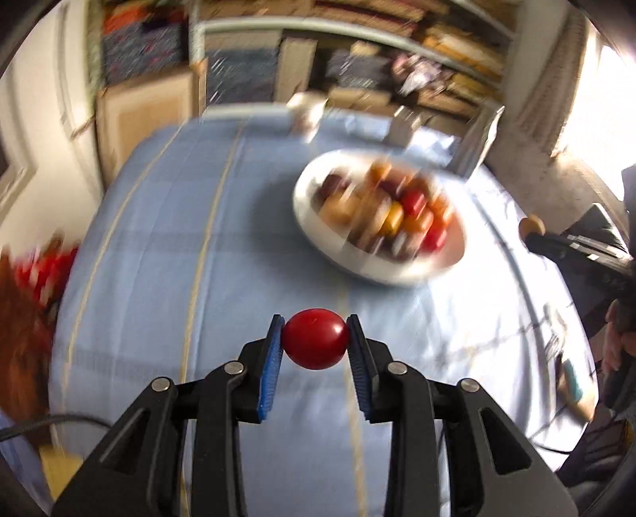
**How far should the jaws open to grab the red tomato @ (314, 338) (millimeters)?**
around 30 mm

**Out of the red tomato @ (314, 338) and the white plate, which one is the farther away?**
the white plate

